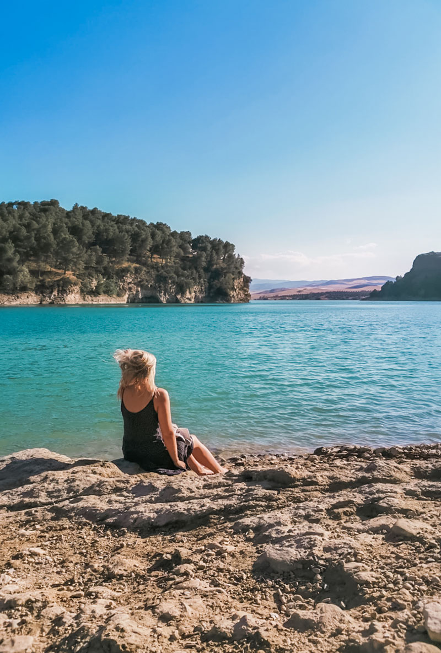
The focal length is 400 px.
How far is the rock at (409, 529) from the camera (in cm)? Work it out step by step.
Edges: (393, 524), (432, 530)
Physical span ≈ 30.2 cm
Apparent span = √((432 - 393)² + (530 - 524)²) = 39 px
Depth = focal length · physical span / apparent span = 400 · 30.2 / 39 = 309.7 cm
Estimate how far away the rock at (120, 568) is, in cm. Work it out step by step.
Edges: (106, 567), (138, 567)
Physical span ≈ 24.0 cm
Apparent span = 138 - 106 = 32 px
Depth = focal length · physical span / apparent span = 400 · 24.0 / 32 = 300.0 cm
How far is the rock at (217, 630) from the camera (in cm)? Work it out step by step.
Edges: (205, 633), (232, 633)
Physical span ≈ 14.9 cm
Apparent span = 232 - 205 = 27 px
Depth = focal length · physical span / apparent span = 400 · 14.9 / 27 = 220.7 cm
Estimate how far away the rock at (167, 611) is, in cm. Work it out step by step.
Edges: (154, 611), (181, 611)
Physical span ≈ 15.9 cm
Apparent span = 181 - 154 = 27 px
Depth = focal length · physical span / apparent span = 400 · 15.9 / 27 = 235.6 cm
